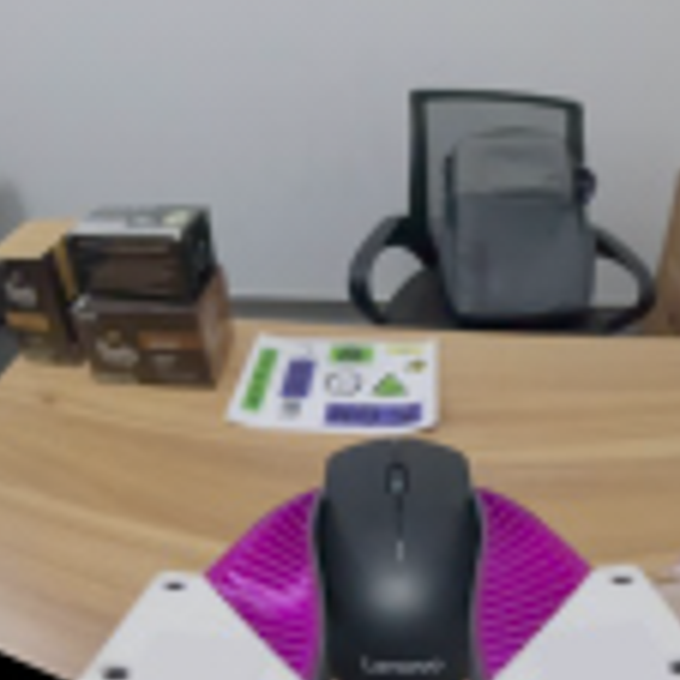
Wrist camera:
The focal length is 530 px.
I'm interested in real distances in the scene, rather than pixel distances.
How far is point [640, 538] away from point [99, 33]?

Roughly 188.9 cm.

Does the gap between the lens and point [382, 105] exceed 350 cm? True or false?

False.

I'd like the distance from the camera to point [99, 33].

Roughly 139.5 cm.

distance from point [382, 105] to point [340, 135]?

Roughly 16.0 cm.

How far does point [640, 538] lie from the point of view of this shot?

Roughly 34.9 cm.

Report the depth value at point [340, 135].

Roughly 151.4 cm.

